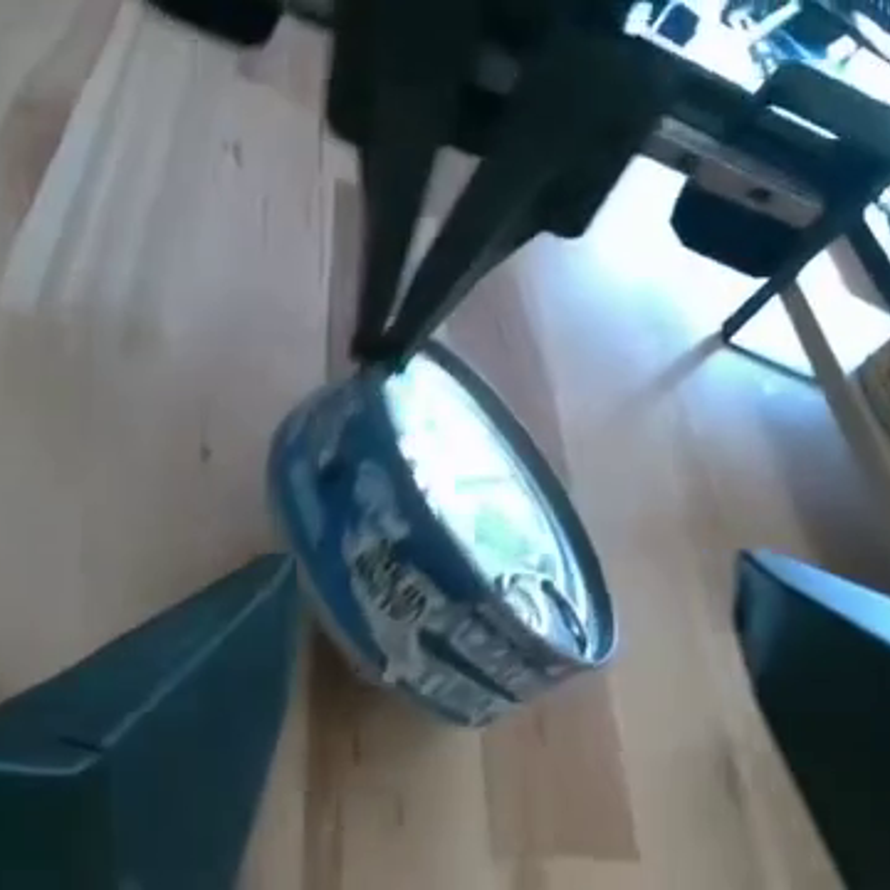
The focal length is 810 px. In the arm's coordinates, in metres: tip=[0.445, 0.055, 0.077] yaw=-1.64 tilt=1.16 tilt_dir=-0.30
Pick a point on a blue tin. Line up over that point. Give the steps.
Blue tin: at (431, 530)
Spot straight below the gripper: (304, 786)
Offset right in the picture ~ -0.002 m
Offset up in the picture ~ 0.024 m
Picture right, in the arm's axes = (cos(yaw), sin(yaw)) = (cos(-1.64), sin(-1.64)) = (-0.069, -0.998)
Picture up, in the arm's axes = (-sin(yaw), cos(yaw)) = (0.998, -0.069)
Move = offset right * picture right + offset up * picture up = -0.002 * (-0.069, -0.998) + 0.024 * (0.998, -0.069) = (0.024, 0.000) m
Target = tip + move = (0.445, 0.055) + (0.024, 0.000) = (0.469, 0.055) m
Length of the move = sqrt(0.024**2 + 0.000**2) = 0.024 m
Lined up before moving (within 0.02 m)? 0.024 >= 0.02, so no
